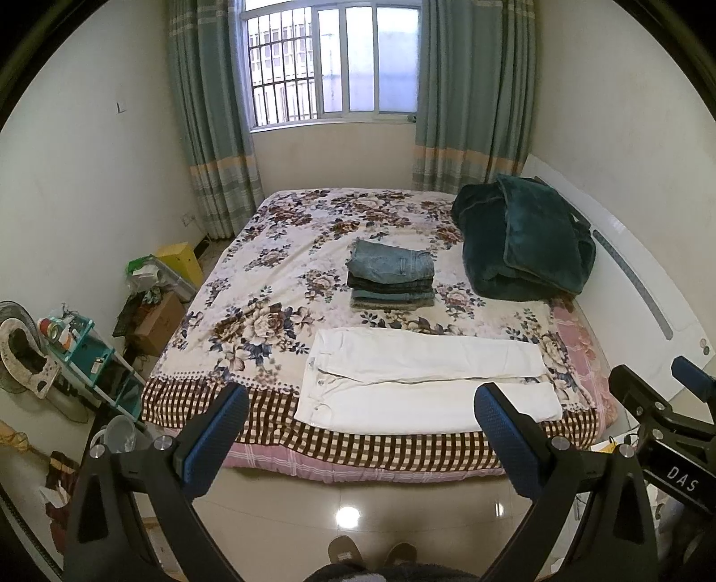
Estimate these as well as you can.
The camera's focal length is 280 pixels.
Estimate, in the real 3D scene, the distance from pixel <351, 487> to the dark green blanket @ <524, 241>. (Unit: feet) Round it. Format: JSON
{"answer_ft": 4}
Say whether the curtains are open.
Yes, they are open.
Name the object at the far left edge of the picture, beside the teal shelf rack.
It is an electric fan.
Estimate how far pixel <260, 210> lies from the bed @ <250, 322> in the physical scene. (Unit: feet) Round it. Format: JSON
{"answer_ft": 3}
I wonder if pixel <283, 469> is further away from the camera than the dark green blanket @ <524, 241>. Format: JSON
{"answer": false}
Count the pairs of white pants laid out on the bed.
There is one pair of white pants laid out.
